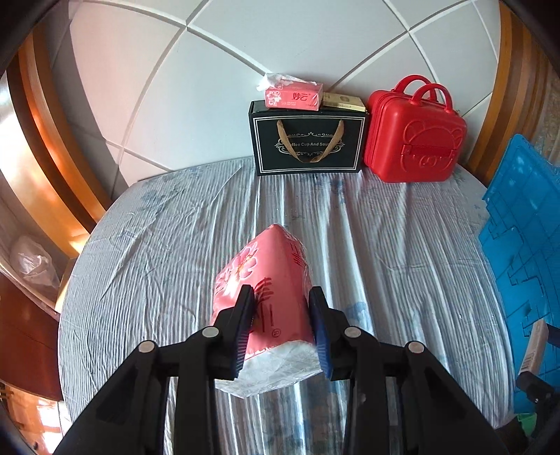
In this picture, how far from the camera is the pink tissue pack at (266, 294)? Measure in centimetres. Looks like 12.3 centimetres.
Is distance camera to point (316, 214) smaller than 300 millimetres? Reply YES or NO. NO
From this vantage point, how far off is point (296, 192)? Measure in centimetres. Approximately 51.1 centimetres.
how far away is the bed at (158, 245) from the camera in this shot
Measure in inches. The depth is 17.2 inches.
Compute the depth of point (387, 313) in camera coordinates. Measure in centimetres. That's 32.2 centimetres.
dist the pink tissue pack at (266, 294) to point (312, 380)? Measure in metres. About 0.240 metres.
